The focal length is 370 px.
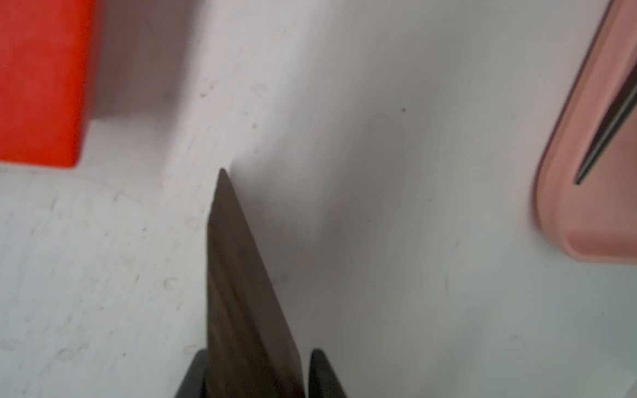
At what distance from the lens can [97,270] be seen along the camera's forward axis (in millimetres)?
87

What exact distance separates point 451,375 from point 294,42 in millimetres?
163

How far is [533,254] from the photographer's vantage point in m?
0.180

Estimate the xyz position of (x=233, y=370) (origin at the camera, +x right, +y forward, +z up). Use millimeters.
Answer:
(-19, 80, -34)

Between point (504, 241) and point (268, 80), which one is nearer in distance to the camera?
point (268, 80)

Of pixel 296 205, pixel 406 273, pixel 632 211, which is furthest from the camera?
pixel 632 211

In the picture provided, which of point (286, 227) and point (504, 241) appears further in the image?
point (504, 241)

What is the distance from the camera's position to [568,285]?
0.207 metres

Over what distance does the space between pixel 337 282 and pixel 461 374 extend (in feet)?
0.325

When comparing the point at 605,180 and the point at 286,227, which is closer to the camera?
the point at 286,227

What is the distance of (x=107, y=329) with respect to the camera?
0.095 m

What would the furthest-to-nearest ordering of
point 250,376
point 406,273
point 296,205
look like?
point 406,273 → point 296,205 → point 250,376

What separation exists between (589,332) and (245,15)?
9.97 inches

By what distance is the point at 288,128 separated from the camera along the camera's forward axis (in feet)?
0.320

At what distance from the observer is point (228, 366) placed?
7.9 centimetres

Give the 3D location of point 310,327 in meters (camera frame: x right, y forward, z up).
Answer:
(-0.004, 0.132, -0.041)

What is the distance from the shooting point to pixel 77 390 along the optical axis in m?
0.098

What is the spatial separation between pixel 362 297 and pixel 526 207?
0.077 meters

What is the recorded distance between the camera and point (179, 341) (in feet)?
0.356

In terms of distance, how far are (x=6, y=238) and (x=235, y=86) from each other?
62 millimetres

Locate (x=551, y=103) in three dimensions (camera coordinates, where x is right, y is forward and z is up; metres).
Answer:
(0.082, 0.146, 0.033)

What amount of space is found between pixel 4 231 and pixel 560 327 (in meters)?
0.248

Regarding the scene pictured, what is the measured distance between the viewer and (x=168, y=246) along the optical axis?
0.309ft
